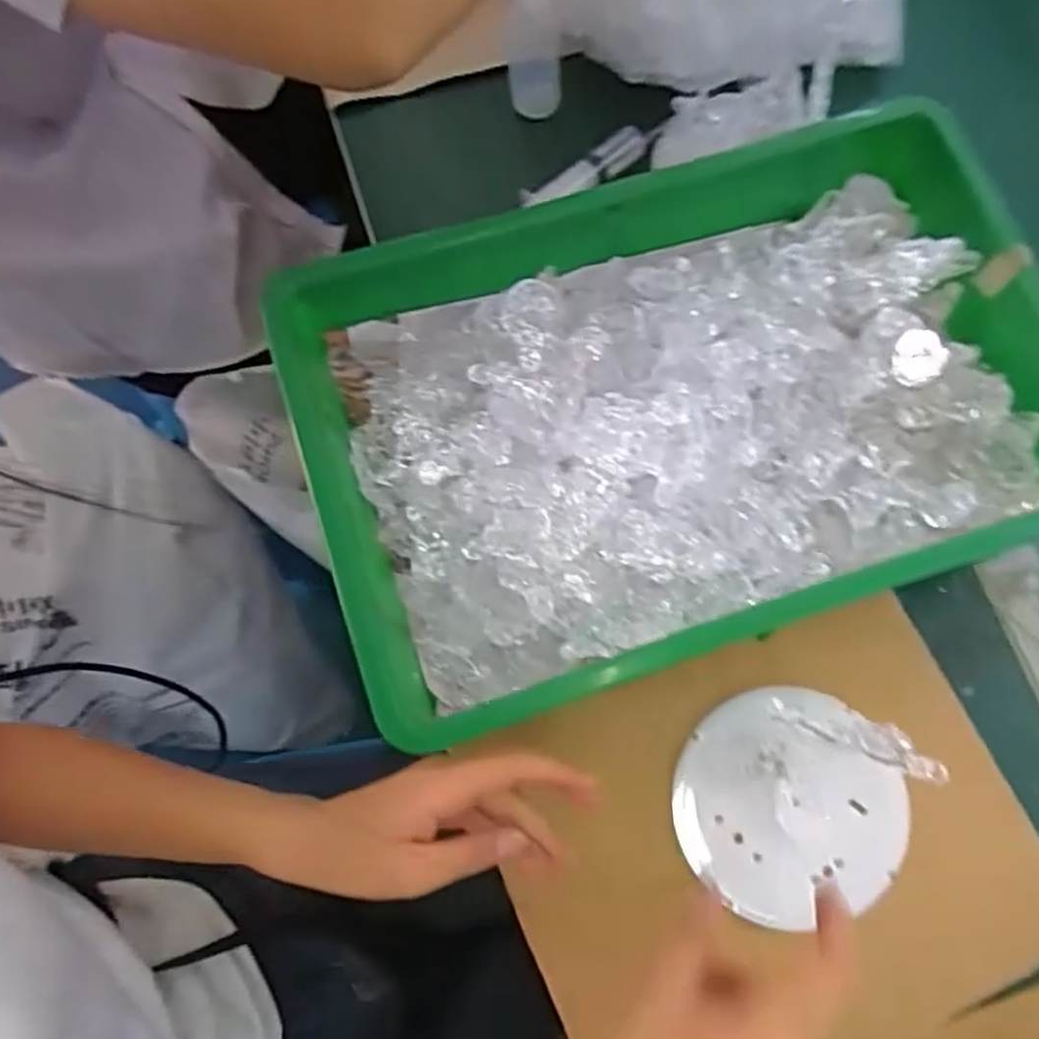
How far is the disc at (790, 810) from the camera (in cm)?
41.3
